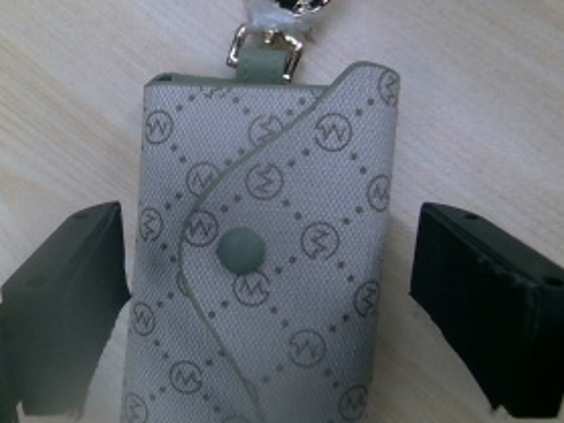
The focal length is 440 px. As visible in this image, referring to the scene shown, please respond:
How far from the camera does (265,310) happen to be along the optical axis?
100mm

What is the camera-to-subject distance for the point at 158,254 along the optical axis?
4.22 inches

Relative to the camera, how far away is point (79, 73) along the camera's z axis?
0.128 meters

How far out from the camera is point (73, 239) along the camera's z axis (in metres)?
0.078

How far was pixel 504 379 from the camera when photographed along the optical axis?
0.244ft

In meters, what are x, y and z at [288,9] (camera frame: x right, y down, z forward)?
(0.001, -0.053, 0.114)

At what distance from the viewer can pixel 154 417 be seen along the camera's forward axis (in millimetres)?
111

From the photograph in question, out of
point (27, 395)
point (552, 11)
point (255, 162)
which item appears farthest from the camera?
point (552, 11)

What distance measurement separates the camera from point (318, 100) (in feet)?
0.325

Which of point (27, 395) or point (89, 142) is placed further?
point (89, 142)

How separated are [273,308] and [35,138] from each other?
9.3 cm

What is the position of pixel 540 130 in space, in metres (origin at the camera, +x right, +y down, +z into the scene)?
(0.067, -0.021, 0.123)

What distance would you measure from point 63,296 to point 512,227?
112 mm

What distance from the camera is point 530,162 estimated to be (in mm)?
123

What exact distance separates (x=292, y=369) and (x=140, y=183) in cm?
5.8

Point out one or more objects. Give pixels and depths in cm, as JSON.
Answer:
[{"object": "pouch", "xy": [277, 162], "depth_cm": 9.9}]

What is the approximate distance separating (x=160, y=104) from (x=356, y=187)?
5.2 cm

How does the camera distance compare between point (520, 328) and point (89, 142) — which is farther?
point (89, 142)
